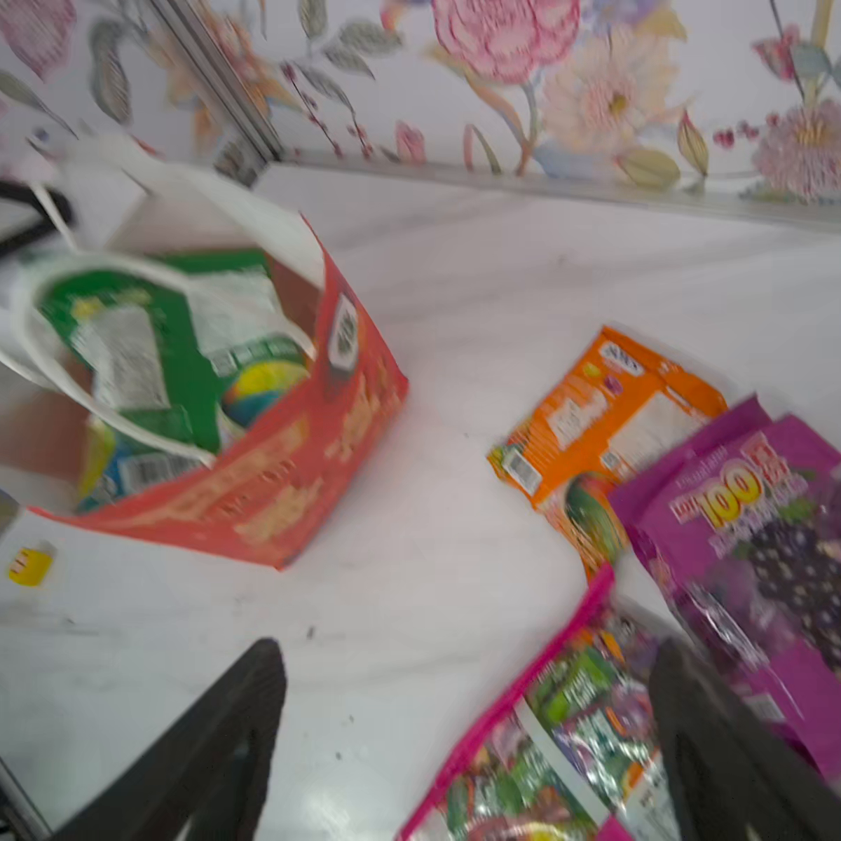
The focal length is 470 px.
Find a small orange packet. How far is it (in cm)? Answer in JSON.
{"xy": [627, 404], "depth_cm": 38.2}
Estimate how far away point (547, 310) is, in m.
0.474
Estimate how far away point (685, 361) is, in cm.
41.2
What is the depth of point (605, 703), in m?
0.290
